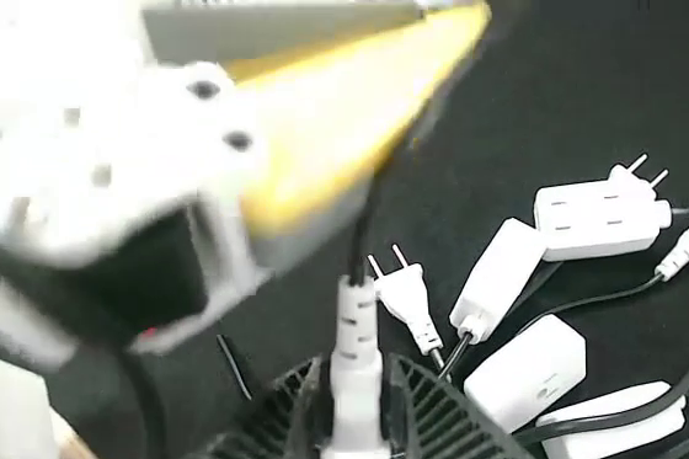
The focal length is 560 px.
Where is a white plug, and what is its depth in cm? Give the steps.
Position in the image: (498, 276)
Opposite edges: (460, 334), (531, 228)
Span in pixels = sqrt((531 - 460)**2 + (334 - 228)**2) = 128 px
Real span ~ 5.5 cm
Distance = focal length * real span / span in pixels = 560 * 5.5 / 128 = 24.1 cm
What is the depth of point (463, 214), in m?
0.27
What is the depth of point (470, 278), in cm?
23.6
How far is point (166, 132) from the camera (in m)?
0.07
